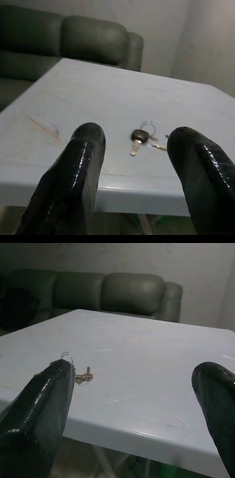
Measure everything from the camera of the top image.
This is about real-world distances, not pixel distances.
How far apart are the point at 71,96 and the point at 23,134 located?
20.6 centimetres

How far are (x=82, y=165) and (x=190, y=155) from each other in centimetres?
4.3

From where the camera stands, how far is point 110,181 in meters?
0.251

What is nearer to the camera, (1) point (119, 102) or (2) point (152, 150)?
(2) point (152, 150)

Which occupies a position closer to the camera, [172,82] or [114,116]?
[114,116]

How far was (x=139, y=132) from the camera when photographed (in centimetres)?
35.8

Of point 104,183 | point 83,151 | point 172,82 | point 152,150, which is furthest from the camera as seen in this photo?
point 172,82

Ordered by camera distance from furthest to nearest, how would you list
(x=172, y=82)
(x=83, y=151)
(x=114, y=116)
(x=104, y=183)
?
1. (x=172, y=82)
2. (x=114, y=116)
3. (x=104, y=183)
4. (x=83, y=151)

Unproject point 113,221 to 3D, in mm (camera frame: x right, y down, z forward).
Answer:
(-17, 488, 925)

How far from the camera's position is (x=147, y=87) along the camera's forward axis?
771 millimetres

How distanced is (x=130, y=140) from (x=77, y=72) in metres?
0.533

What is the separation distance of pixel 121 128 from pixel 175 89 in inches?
18.95

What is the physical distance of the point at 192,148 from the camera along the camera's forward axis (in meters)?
0.078

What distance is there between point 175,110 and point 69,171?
513mm

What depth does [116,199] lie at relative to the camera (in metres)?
0.237

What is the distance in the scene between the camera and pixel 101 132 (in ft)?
0.313

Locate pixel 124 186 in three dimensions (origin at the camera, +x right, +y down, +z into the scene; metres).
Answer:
(0.009, 0.086, 0.247)

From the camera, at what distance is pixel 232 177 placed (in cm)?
6.1

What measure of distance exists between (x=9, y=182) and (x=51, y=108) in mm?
216

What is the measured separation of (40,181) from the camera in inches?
2.54

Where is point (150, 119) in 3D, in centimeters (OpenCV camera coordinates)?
(7.5, 0.4, 45.1)

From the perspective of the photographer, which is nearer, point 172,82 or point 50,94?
point 50,94

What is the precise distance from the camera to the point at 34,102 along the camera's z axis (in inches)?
16.81
